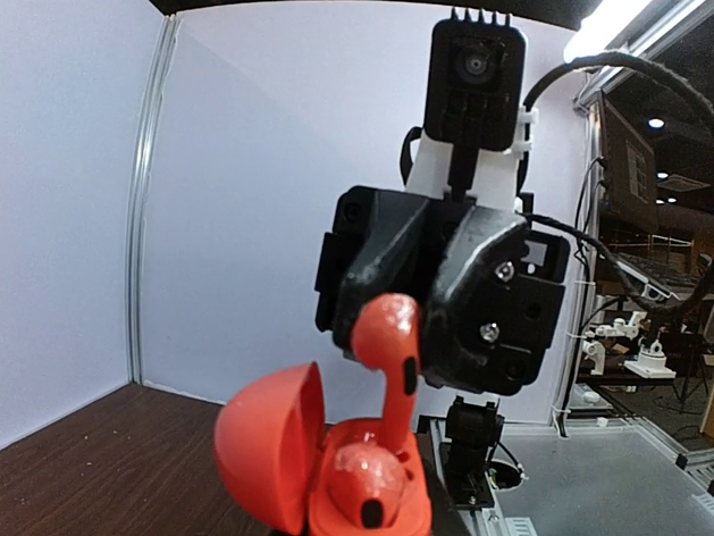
**Tell which is farther away: the open charging case located at column 333, row 500 or the surface at column 632, row 350. Reply in plain English.**
the surface at column 632, row 350

**is the camera less than 1.2 m away from the surface at column 206, row 287**
yes

**i need the depth for the red-orange earbud located at column 387, row 341
Reply in plain English.**
About 0.067 m.

